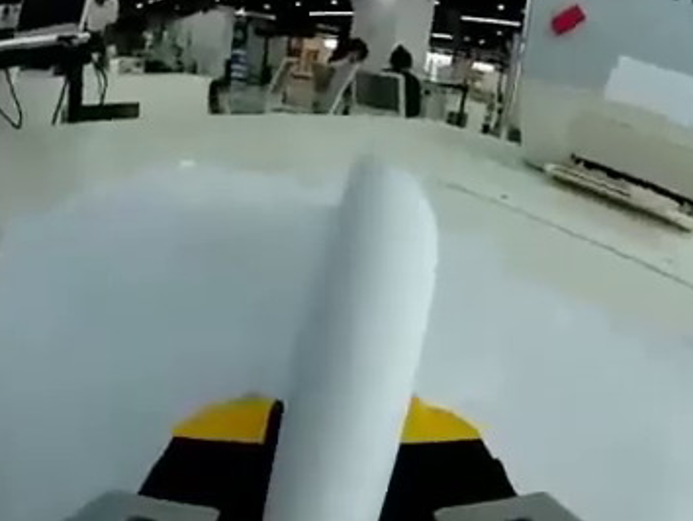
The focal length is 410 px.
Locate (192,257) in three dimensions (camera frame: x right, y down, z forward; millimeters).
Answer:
(-79, 0, 203)

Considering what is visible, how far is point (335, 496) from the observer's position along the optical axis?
69mm

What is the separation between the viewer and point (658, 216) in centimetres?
47.0

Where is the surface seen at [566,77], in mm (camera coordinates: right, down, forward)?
(645, -506, 977)

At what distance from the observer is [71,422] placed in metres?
0.10

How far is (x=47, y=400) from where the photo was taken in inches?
4.02

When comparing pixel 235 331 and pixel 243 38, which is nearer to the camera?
pixel 235 331

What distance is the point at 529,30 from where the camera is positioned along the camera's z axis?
1.01m

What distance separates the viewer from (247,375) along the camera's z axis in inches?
5.41

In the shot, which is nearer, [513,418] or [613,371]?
[513,418]

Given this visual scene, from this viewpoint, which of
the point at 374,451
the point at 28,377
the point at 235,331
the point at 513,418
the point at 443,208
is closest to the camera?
the point at 374,451

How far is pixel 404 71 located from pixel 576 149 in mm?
2481

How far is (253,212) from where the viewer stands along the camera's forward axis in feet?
0.89

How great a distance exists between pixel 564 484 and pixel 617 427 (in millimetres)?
43

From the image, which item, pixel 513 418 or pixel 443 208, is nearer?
pixel 513 418

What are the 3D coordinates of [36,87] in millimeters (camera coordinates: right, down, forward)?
(-1358, -719, 1299)

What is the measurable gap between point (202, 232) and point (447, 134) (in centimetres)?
74.4

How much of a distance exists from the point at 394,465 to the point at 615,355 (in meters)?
0.16

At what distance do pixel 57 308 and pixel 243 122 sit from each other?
1.786ft

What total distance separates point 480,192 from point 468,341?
0.28m

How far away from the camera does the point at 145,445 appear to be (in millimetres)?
101

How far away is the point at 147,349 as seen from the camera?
0.14 metres

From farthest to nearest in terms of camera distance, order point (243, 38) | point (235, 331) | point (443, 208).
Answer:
point (243, 38), point (443, 208), point (235, 331)
